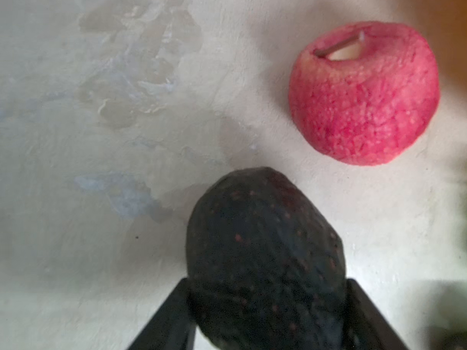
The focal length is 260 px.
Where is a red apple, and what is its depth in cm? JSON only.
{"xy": [364, 90], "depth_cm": 8.0}
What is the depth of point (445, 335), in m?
0.154
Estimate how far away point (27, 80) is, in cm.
10.4
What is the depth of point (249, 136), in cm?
12.4
